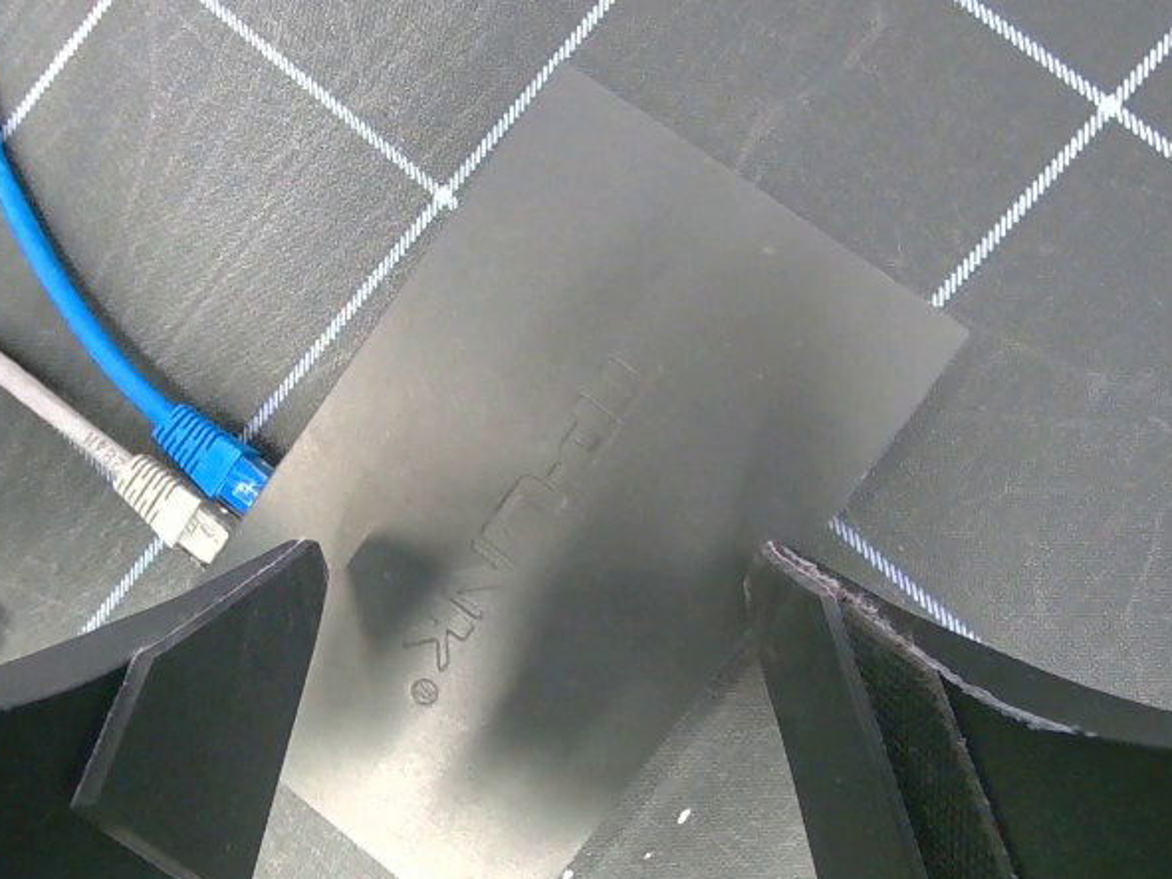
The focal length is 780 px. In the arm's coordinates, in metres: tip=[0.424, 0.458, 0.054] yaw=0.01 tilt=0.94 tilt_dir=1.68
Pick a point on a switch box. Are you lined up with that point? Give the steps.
Switch box: at (605, 497)
Where the gripper would land, going straight down: (539, 566)
Error right in the picture: about 0.013 m
Error up in the picture: about 0.014 m
Picture right, in the arm's axes = (cos(yaw), sin(yaw)) = (cos(0.01), sin(0.01)) = (1.000, 0.010)
Picture up, in the arm's axes = (-sin(yaw), cos(yaw)) = (-0.010, 1.000)
Move = error right * picture right + error up * picture up = 0.013 * (1.000, 0.010) + 0.014 * (-0.010, 1.000) = (0.013, 0.014) m
Target = tip + move = (0.424, 0.458) + (0.013, 0.014) = (0.437, 0.472) m
Distance to move = sqrt(0.013^2 + 0.014^2) = 0.019 m
Lined up (within 0.02 m)? 0.019 < 0.02, so yes
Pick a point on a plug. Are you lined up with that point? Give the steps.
Plug: at (213, 455)
Where the gripper would land, going straight down: (539, 566)
Error right in the picture: about -0.077 m
Error up in the picture: about 0.024 m
Picture right, in the arm's axes = (cos(yaw), sin(yaw)) = (cos(0.01), sin(0.01)) = (1.000, 0.010)
Picture up, in the arm's axes = (-sin(yaw), cos(yaw)) = (-0.010, 1.000)
Move = error right * picture right + error up * picture up = -0.077 * (1.000, 0.010) + 0.024 * (-0.010, 1.000) = (-0.077, 0.023) m
Target = tip + move = (0.424, 0.458) + (-0.077, 0.023) = (0.347, 0.481) m
Distance to move = sqrt((-0.077)^2 + 0.023^2) = 0.080 m
Lined up (within 0.02 m)? 0.080 >= 0.02, so no
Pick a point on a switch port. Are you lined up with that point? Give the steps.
Switch port: at (274, 471)
Where the gripper would land, going straight down: (539, 566)
Error right in the picture: about -0.057 m
Error up in the picture: about 0.020 m
Picture right, in the arm's axes = (cos(yaw), sin(yaw)) = (cos(0.01), sin(0.01)) = (1.000, 0.010)
Picture up, in the arm's axes = (-sin(yaw), cos(yaw)) = (-0.010, 1.000)
Move = error right * picture right + error up * picture up = -0.057 * (1.000, 0.010) + 0.020 * (-0.010, 1.000) = (-0.057, 0.019) m
Target = tip + move = (0.424, 0.458) + (-0.057, 0.019) = (0.367, 0.477) m
Distance to move = sqrt((-0.057)^2 + 0.019^2) = 0.060 m
Lined up (within 0.02 m)? 0.060 >= 0.02, so no
